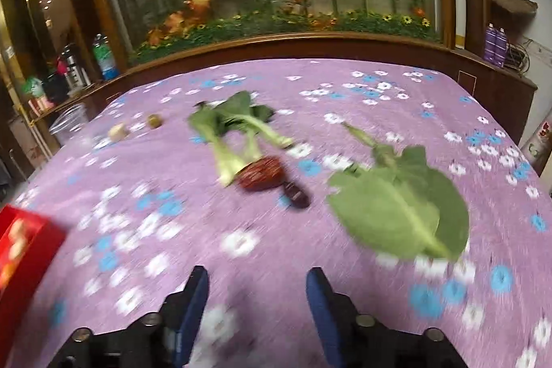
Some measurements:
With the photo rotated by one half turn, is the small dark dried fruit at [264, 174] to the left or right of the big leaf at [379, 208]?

right

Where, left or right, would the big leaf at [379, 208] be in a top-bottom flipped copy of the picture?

right

